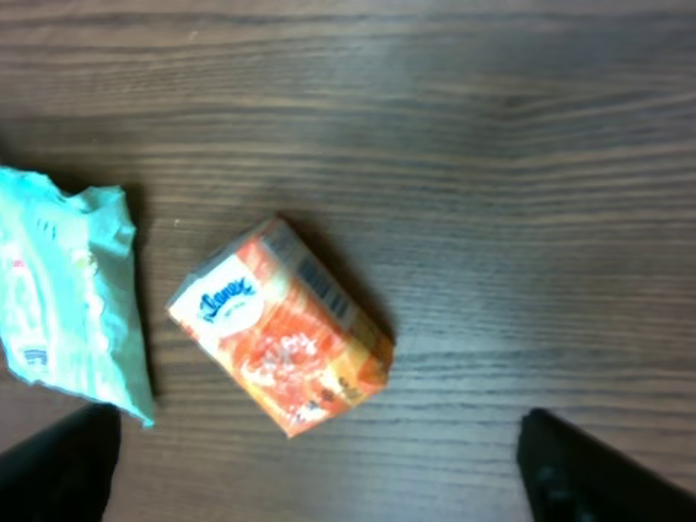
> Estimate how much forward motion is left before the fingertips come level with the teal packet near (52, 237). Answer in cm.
Approximately 8.9 cm.
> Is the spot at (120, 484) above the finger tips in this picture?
No.
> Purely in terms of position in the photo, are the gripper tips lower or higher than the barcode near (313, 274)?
The gripper tips are lower in the photo.
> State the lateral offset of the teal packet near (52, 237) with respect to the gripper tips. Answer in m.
That's 0.100 m left.
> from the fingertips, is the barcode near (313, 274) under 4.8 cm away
no
